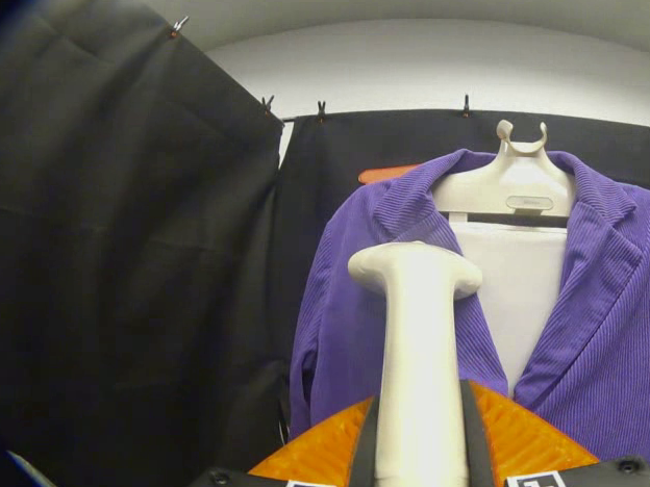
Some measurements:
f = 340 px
* **the spot at pixel 215,50 distance from viewpoint (centimeters):** 262
* **the spot at pixel 210,133 z distance from camera (centimeters):** 99
* **farther from viewpoint the spot at pixel 400,367 vs the spot at pixel 592,59:** spot at pixel 592,59
* **proximity winner the spot at pixel 555,424 vs the spot at pixel 636,225:** spot at pixel 555,424
* **the spot at pixel 249,212 camera distance (centimeters):** 115
* **the spot at pixel 555,424 distance from the spot at pixel 400,367 (centimeters):** 23
